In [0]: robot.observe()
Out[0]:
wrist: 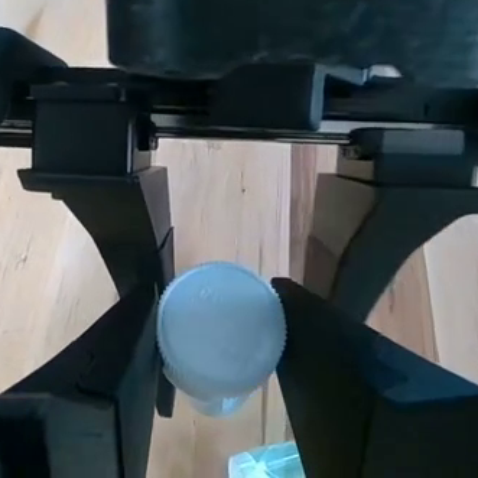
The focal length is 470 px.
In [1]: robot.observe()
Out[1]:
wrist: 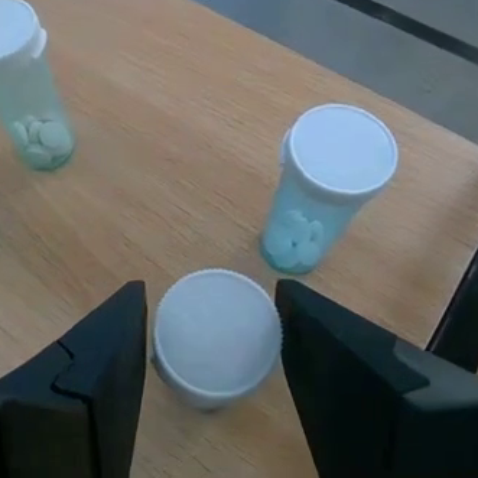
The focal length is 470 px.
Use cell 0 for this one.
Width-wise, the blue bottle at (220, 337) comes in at 2.7 centimetres.
